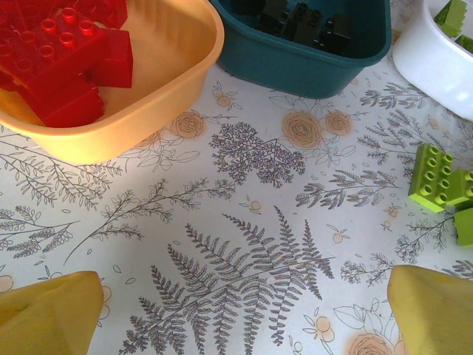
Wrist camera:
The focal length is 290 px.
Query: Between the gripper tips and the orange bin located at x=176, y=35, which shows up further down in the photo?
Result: The gripper tips.
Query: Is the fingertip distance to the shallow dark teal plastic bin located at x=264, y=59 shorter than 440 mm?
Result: Yes.
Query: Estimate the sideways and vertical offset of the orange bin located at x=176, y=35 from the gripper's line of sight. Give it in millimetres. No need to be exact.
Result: 59 mm to the left, then 75 mm up.
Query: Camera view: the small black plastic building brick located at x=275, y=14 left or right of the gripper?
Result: Right.
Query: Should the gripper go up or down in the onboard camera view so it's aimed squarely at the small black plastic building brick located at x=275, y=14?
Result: Up.
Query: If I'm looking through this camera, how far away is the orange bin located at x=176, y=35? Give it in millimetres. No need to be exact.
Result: 258 mm.
